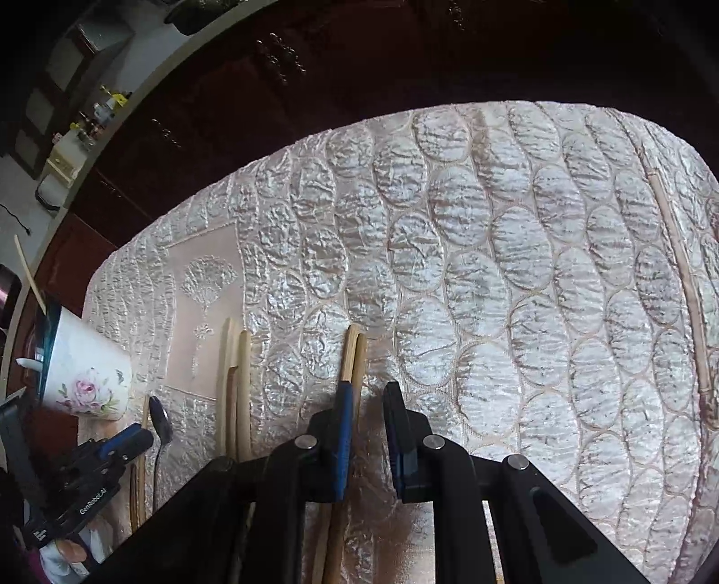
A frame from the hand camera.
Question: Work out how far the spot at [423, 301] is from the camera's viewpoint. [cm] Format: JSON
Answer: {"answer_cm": 14.0}

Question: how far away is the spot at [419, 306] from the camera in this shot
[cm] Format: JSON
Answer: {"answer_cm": 14.0}

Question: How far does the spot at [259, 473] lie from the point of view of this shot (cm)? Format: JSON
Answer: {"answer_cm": 7.0}

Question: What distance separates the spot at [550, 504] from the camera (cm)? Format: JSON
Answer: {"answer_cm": 4.8}

